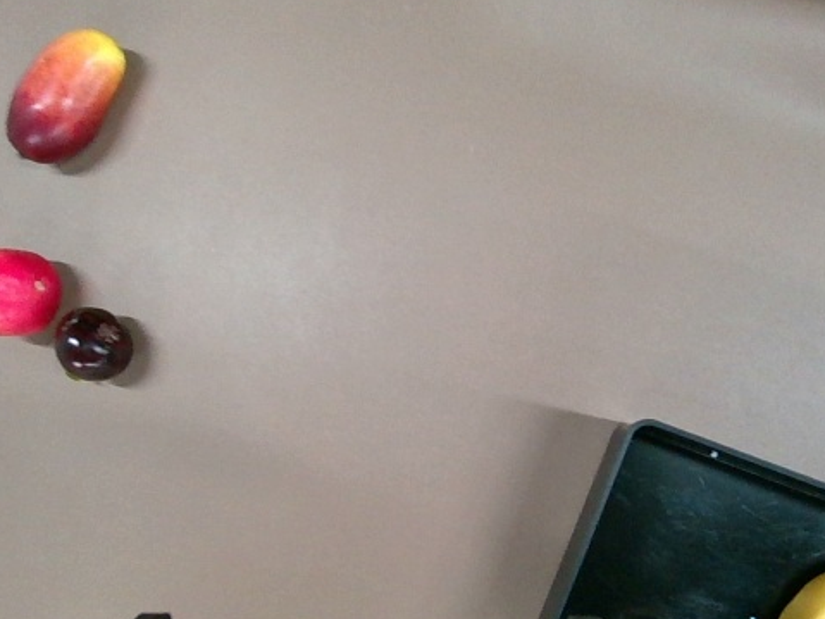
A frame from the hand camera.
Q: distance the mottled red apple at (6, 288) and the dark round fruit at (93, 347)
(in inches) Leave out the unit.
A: 3.3
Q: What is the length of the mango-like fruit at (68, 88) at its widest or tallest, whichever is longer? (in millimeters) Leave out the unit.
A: 117
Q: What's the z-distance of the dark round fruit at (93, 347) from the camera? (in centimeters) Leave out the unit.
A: 53.8
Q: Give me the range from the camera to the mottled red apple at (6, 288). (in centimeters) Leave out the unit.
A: 53.2
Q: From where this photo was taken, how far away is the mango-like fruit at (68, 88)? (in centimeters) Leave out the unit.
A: 53.0
